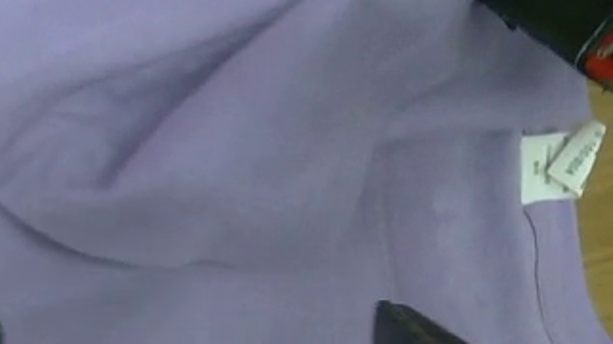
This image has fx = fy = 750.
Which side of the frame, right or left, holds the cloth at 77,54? Left.
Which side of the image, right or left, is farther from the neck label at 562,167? Left.
